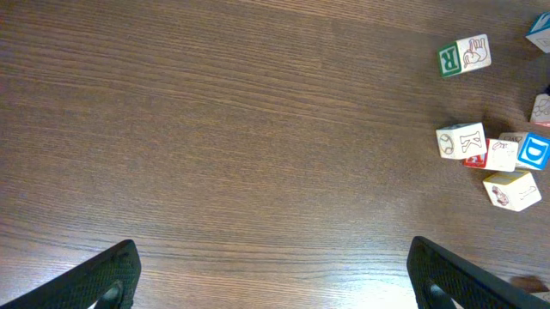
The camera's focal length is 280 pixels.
**Question:** How much more must the gripper move forward for its fingers to be level with the large pale block located at column 510, row 185?
**Answer:** Roughly 0.163 m ahead of the tips.

**Question:** Operator question: is the large pale block located at column 510, row 185 on the right of the gripper?
**Answer:** yes

